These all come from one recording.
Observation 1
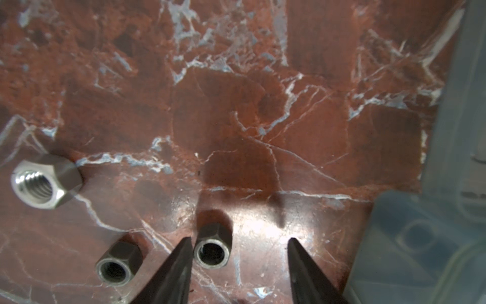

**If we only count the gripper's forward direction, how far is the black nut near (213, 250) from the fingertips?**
Approx. 0.2 inches

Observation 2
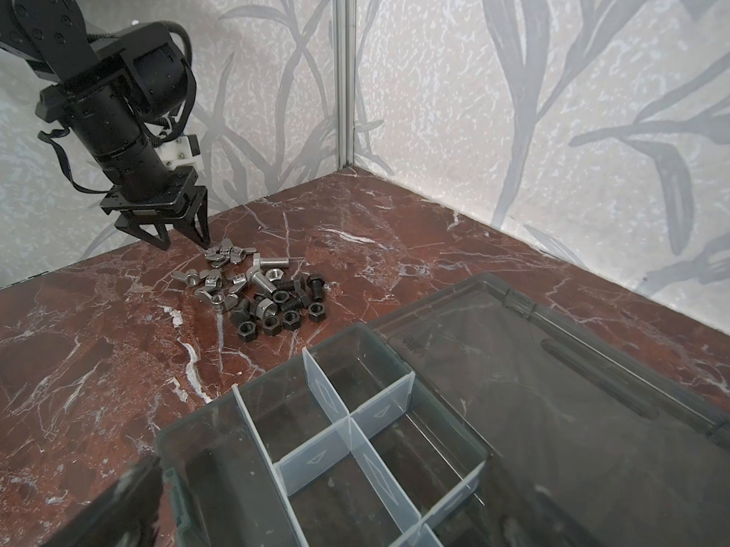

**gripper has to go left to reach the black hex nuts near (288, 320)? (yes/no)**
Yes

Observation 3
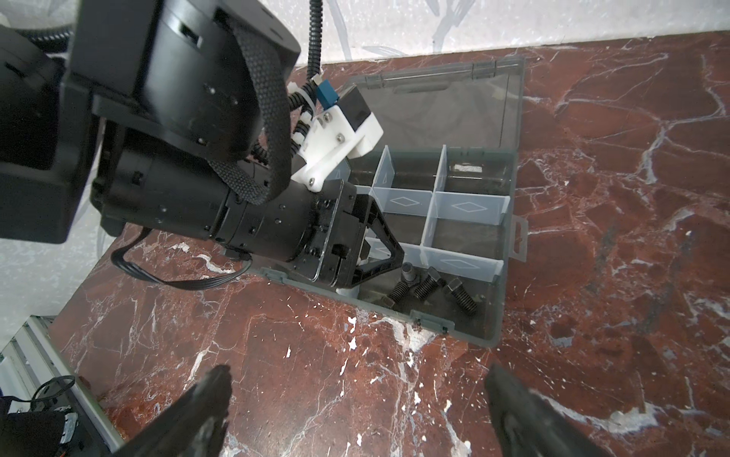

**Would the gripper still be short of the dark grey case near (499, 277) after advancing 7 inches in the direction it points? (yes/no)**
No

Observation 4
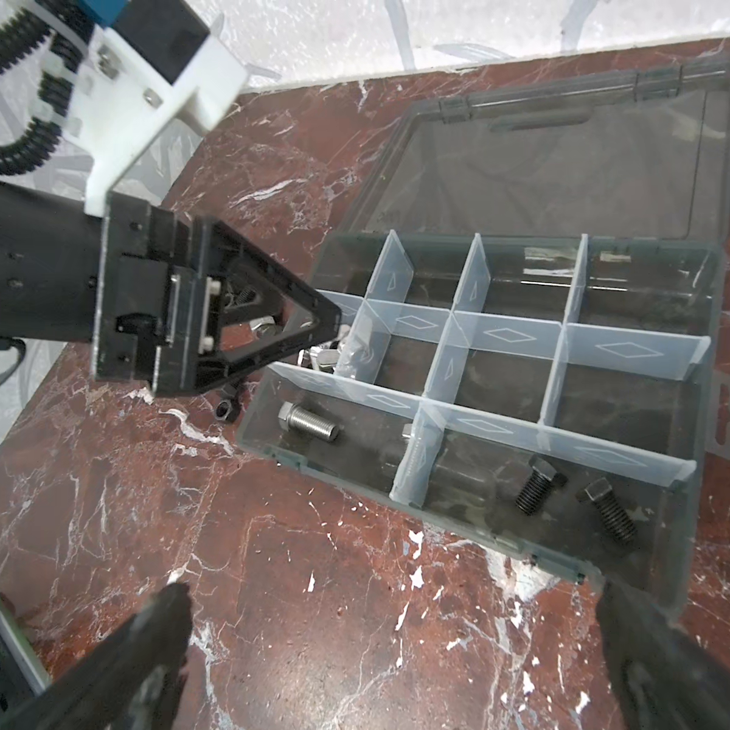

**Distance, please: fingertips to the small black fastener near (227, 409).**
Approx. 13.7 inches

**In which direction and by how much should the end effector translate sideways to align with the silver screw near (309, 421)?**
2.5 inches left

